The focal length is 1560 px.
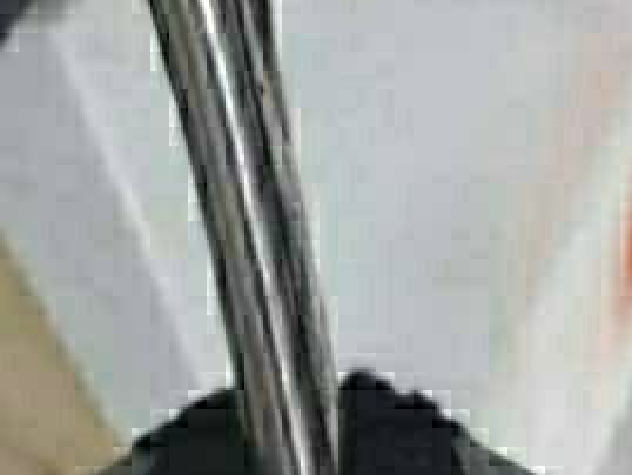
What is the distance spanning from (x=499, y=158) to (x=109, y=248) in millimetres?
215

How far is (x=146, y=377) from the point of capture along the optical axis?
34.4cm

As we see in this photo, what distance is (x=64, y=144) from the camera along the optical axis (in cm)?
27.6

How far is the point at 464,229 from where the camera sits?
0.482 metres

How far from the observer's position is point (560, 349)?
656 mm

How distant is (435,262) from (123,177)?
197mm

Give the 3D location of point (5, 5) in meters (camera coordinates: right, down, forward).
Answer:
(-0.044, -0.033, 0.228)

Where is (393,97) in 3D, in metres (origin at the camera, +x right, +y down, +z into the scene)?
(0.019, -0.035, 0.392)

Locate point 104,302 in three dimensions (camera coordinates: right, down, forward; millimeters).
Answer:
(-44, 13, 322)

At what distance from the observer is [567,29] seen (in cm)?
51.9

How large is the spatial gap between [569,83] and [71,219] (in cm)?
28.2

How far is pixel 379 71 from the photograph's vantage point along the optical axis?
37.7cm

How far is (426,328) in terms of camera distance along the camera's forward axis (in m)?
0.477

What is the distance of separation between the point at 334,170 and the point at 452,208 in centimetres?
9.8

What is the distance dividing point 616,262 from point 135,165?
1.492ft

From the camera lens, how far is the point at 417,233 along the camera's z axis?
44.1 centimetres

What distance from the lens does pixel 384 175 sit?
0.403 meters
